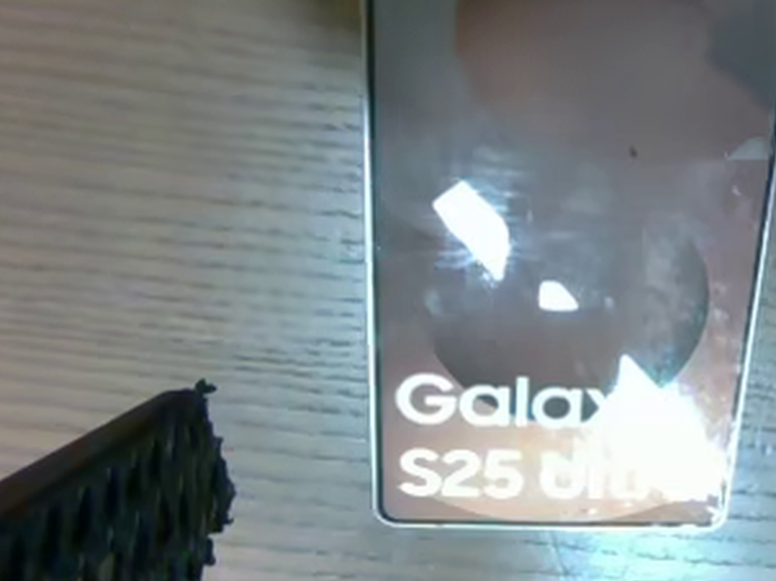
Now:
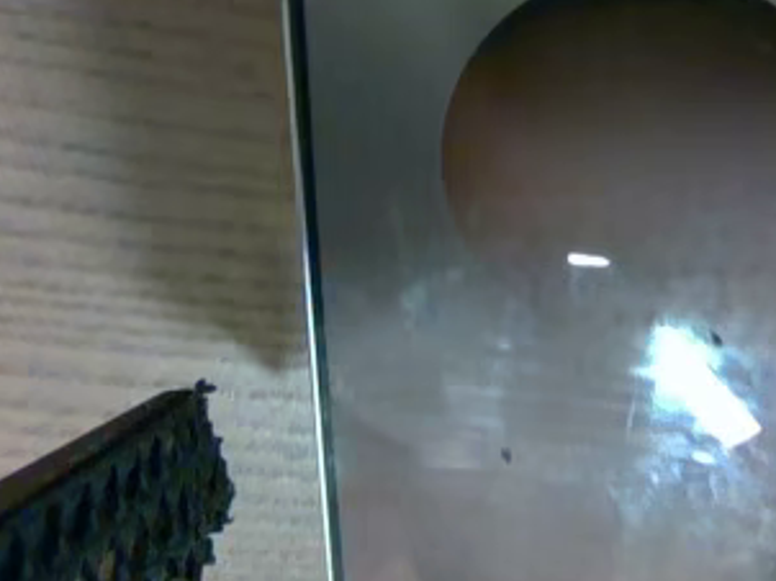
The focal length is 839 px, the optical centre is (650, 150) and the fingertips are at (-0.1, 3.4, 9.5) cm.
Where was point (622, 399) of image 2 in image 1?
[572, 199]
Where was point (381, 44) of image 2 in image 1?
out of view
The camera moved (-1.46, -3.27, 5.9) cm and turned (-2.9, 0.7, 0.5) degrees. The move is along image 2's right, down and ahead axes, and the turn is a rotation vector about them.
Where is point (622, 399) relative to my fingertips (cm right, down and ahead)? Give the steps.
Same point in image 1: (572, 199)
Lens distortion: small
With the camera's turn undone = (572, 199) rotated by (2.9, -0.7, -0.5) degrees = (562, 157)
Parallax in y = 157 - 399 = -242 px
Pixels from centre = 157 - 150 = 7 px
Depth = (focal length * move down - pixels from centre * move ahead) / parallax = (839 * (-3.27) - 7 * 5.9) / (-242) = (-2743.53 - 41.3) / (-242) = -2784.83 / (-242) = 11.5 cm
Right of the camera = (x - centre x) * depth / focal length = (622 - 650) * 11.5 / 839 = -0.4 cm
Down from the camera = (y - centre y) * depth / focal length = (399 - 150) * 11.5 / 839 = 3.4 cm
From the fingertips = (right, down, depth) - fingertips = (-0.4, 3.4, 11.5) - (-0.1, 3.4, 9.5) = (-0.3, 0.0, 2.0) cm
Is that point where the fingertips would close? no
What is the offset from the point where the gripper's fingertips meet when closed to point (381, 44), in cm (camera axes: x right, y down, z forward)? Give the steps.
Same point in image 1: out of view, so can't triangulate
Depth: about 9.7 cm
Right of the camera = (x - centre x) * depth / focal length = (381 - 650) * 9.7 / 839 = -3.1 cm
Down from the camera = (y - centre y) * depth / focal length = (44 - 150) * 9.7 / 839 = -1.2 cm
From the fingertips = (right, down, depth) - fingertips = (-3.1, -1.2, 9.7) - (-0.1, 3.4, 9.5) = (-3.0, -4.6, 0.2) cm
Is that point where the fingertips would close? no
